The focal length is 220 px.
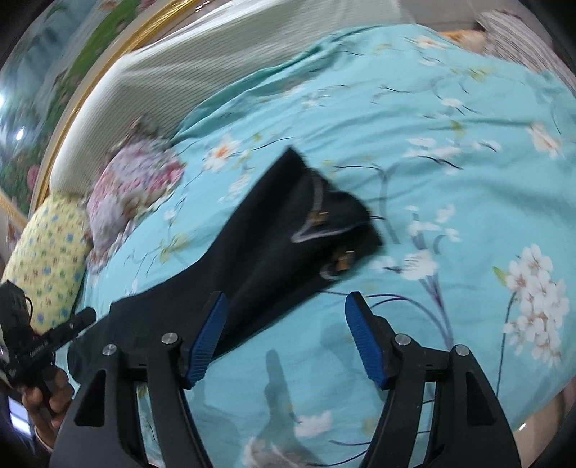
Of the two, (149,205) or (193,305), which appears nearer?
(193,305)

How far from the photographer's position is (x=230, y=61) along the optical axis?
431 millimetres

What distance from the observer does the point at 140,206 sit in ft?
1.561

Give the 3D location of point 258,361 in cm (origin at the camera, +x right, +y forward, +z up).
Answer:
(-2.2, 15.3, -9.6)

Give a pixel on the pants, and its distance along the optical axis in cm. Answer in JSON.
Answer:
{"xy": [273, 245], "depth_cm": 17.1}

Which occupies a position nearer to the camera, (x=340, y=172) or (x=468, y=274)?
(x=468, y=274)

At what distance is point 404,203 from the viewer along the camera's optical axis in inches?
6.05

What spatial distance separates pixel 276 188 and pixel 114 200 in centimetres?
55.0

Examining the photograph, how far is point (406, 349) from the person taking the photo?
0.216 ft

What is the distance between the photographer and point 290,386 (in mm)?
126

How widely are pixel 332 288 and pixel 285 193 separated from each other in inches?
3.41

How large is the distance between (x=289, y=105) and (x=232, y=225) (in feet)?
0.956

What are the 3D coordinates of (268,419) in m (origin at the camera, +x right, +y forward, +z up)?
(-0.012, 0.117, -0.129)

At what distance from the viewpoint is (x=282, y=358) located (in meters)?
0.143

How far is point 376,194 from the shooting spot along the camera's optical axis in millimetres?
174

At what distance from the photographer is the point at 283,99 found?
412 mm

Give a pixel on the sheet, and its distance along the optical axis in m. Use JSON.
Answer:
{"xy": [450, 162], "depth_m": 0.143}

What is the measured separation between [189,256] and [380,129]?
29.7cm
